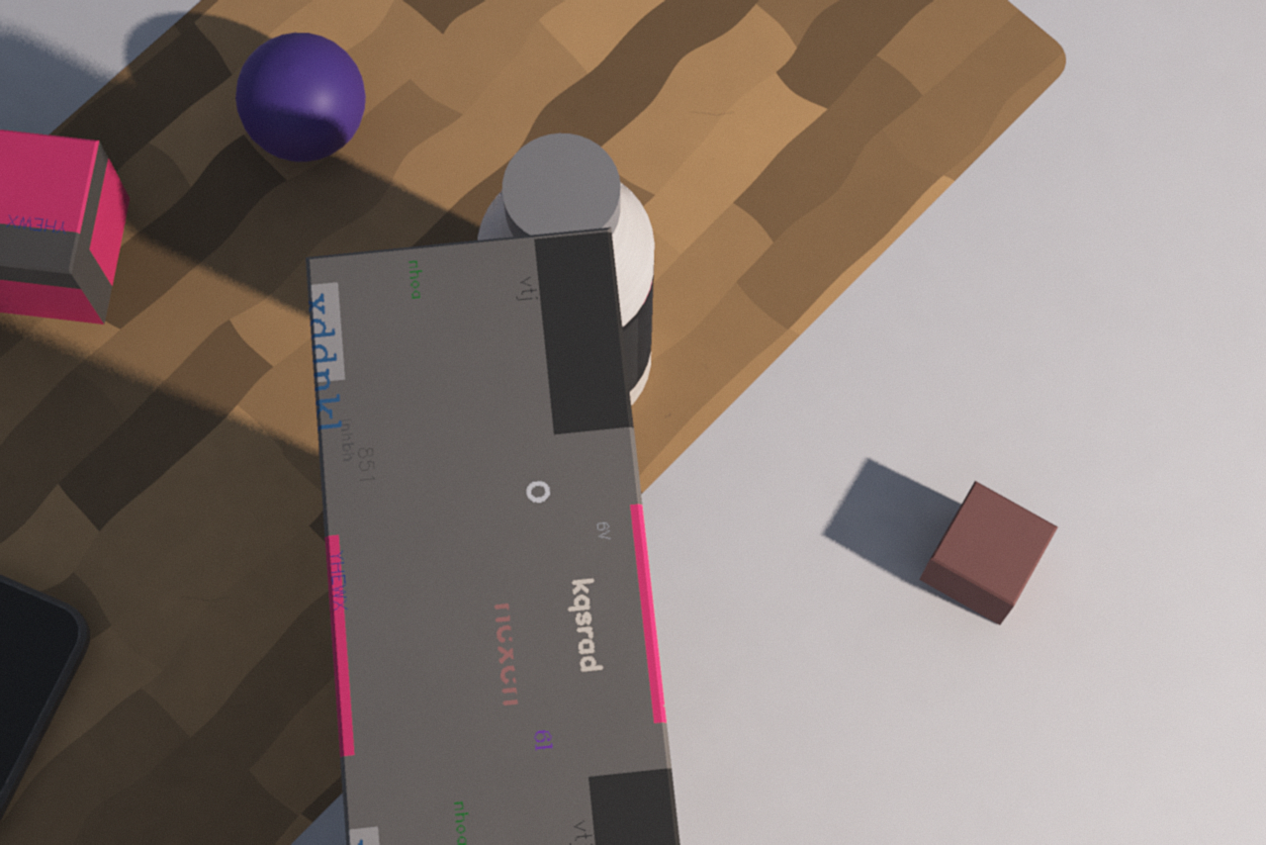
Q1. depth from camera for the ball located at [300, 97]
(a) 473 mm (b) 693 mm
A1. (b)

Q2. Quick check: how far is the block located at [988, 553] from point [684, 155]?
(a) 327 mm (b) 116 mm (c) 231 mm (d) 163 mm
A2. (d)

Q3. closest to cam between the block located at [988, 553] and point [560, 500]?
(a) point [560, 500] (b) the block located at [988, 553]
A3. (a)

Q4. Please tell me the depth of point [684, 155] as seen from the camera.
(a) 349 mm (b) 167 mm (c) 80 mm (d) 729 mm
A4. (d)

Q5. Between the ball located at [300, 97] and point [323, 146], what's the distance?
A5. 19 mm

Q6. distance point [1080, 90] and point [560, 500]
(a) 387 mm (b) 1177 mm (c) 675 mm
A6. (a)

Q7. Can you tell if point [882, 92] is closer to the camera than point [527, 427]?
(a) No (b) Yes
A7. (a)

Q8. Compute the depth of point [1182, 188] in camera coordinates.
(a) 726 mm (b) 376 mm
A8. (a)

